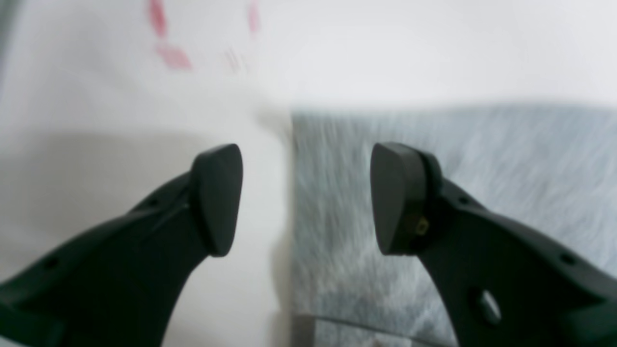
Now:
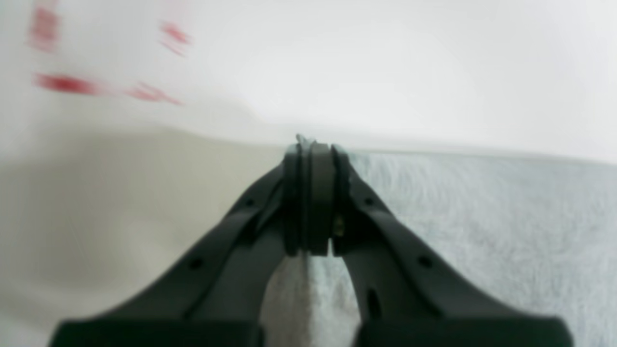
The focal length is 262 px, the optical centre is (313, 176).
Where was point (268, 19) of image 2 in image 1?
out of view
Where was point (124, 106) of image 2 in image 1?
[217, 73]
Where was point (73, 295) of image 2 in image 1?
hidden
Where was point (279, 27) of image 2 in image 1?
out of view
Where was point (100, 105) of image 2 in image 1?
[200, 74]
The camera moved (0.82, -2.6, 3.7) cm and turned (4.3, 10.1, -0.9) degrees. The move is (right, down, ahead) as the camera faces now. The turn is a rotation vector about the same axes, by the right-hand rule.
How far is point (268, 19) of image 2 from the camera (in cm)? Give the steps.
Match in image 1: out of view, so can't triangulate
Depth ≈ 19.2 cm
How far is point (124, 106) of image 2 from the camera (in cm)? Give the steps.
Match in image 1: (217, 73)
Lens distortion: small
With the camera's turn undone = (217, 73) rotated by (-4.3, -10.1, 0.9) degrees = (166, 86)
Disparity in x = 166 - 124 = 42 px
Pixels from centre = 166 - 313 = -147 px
Depth = (focal length · move right - pixels from centre · move ahead) / disparity = (262 · 0.82 - (-147) · 3.7) / 42 = (214.84 - (-543.9)) / 42 = 758.74 / 42 = 18.1 cm
